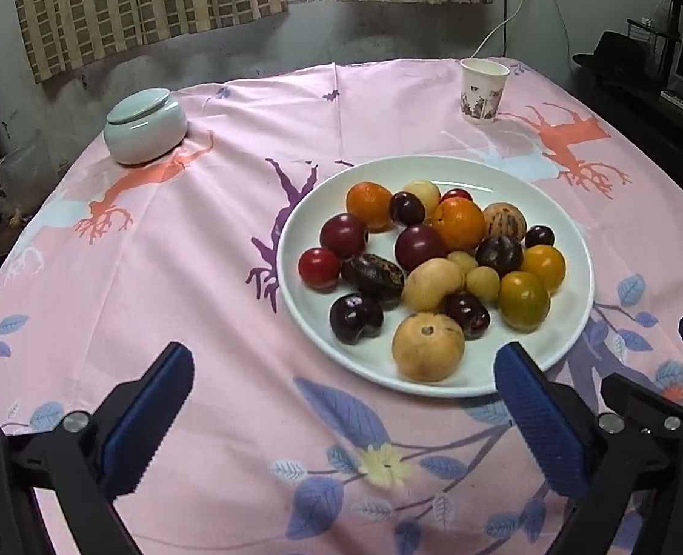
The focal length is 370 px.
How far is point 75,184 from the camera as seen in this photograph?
0.446 m

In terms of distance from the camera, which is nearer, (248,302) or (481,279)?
(481,279)

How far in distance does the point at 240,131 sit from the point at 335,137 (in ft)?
0.477

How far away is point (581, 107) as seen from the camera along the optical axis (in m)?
0.476

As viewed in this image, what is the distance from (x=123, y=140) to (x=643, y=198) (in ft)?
2.264

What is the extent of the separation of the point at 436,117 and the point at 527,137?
5.31 inches

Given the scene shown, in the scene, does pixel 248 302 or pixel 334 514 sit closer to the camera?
pixel 334 514

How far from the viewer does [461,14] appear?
0.931 metres

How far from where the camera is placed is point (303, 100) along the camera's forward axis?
0.549 meters

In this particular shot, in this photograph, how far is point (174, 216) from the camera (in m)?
0.382

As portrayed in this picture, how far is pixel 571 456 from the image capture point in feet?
0.218

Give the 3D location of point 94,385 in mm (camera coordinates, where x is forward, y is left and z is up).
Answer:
(246, 199, -93)

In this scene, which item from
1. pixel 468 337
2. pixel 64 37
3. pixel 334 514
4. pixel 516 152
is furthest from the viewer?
pixel 64 37

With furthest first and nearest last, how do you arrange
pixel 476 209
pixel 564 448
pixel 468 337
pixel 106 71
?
pixel 106 71
pixel 476 209
pixel 468 337
pixel 564 448

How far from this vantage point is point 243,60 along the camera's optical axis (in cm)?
100.5

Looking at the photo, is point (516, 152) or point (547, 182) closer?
point (547, 182)

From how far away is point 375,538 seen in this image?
0.173 m

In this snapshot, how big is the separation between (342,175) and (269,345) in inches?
6.98

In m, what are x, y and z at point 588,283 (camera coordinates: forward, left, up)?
(0.239, -0.188, -0.010)

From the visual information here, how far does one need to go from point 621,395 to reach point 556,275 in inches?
5.54

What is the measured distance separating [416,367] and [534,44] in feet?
4.308

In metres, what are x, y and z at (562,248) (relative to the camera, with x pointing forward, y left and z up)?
(0.281, -0.191, 0.021)

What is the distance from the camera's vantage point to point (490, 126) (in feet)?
1.498
